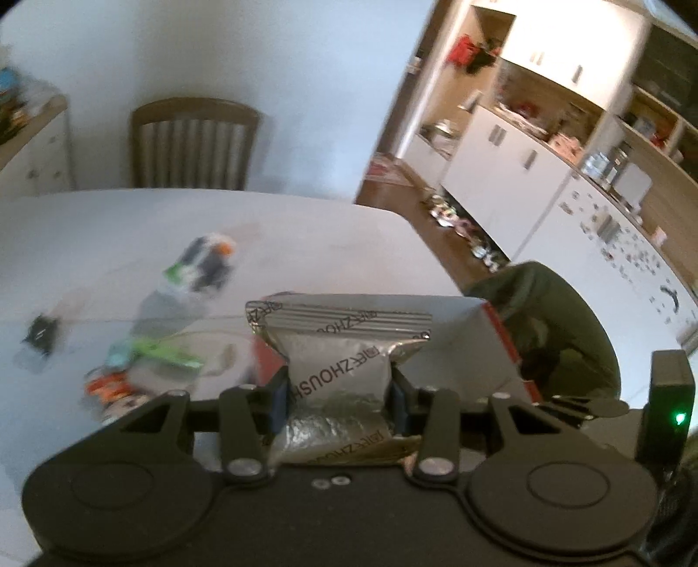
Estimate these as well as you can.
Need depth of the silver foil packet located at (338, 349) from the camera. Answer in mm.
Close to 125 mm.
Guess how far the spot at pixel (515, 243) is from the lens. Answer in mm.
I'd say 1888 mm.
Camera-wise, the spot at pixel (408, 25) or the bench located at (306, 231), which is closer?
the bench located at (306, 231)
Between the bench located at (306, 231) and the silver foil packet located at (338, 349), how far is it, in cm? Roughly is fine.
43 cm or so.
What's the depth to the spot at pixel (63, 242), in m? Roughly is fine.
It's roughly 0.35 m from the lens.
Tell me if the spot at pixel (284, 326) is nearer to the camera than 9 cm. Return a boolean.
False
